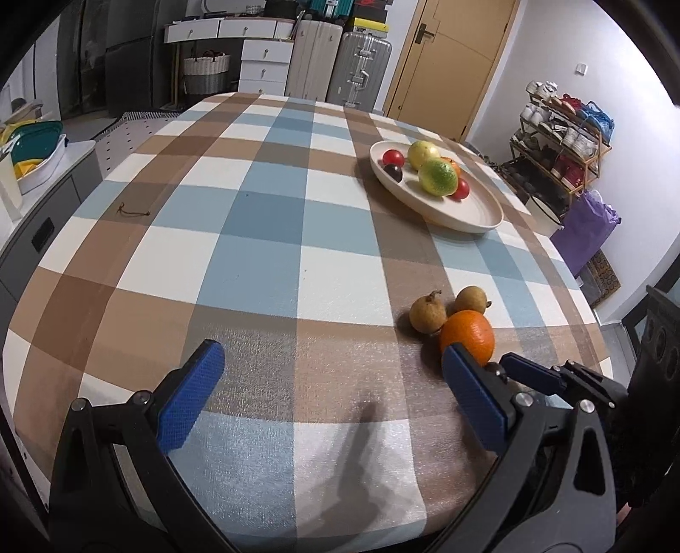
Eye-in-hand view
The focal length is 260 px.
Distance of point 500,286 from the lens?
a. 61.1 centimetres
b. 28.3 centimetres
b
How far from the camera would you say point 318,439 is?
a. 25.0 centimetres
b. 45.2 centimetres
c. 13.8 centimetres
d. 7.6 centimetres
c
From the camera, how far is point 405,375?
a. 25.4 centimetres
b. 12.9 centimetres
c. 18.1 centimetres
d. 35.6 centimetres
c
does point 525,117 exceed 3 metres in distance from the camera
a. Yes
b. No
b
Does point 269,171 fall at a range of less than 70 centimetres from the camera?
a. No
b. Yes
b
